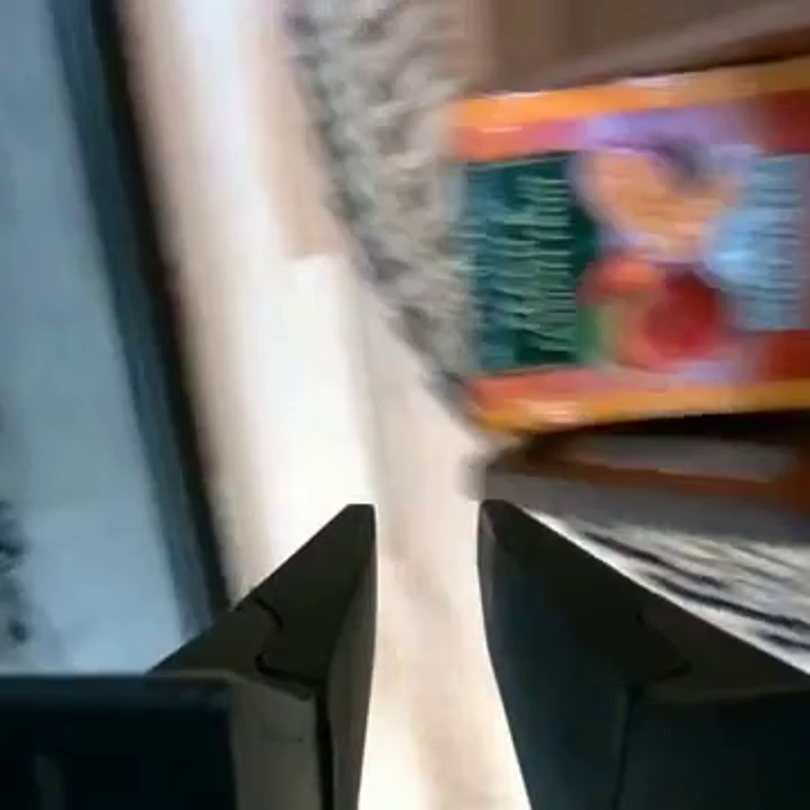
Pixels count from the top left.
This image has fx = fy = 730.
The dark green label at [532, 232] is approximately 24 mm in width.
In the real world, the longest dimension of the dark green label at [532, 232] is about 42 mm.
